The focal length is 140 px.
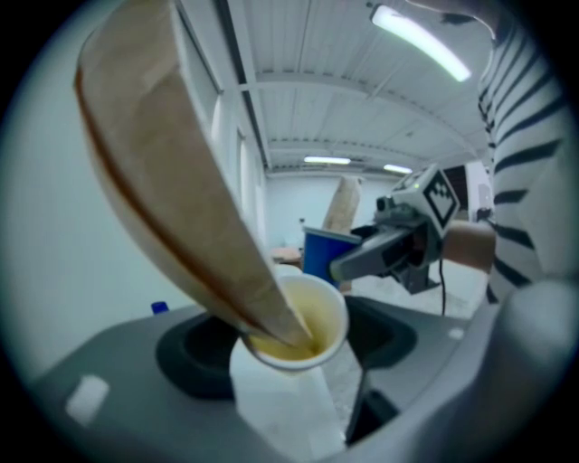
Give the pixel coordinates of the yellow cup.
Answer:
(327, 313)

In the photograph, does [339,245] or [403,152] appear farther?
[403,152]

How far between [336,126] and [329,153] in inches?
32.37

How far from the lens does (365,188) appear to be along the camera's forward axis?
410.0 centimetres

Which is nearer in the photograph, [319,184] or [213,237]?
[213,237]

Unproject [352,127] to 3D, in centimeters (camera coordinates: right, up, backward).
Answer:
(119.6, 203.1, -215.8)

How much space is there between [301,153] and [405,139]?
2.571 meters

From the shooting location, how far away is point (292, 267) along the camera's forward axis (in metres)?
1.670

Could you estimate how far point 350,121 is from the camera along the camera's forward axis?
2002 millimetres

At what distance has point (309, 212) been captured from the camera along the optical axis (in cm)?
418.0

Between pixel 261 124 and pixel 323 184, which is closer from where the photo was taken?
pixel 261 124

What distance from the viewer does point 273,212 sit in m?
4.065

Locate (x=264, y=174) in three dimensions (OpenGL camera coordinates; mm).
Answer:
(-764, 1614, -3687)

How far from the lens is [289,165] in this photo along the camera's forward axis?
12.956 ft

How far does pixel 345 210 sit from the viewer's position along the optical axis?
0.628 ft

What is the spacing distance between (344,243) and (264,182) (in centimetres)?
381.7

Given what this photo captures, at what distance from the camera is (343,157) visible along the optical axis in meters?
3.202

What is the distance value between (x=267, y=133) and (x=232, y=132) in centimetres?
163.1
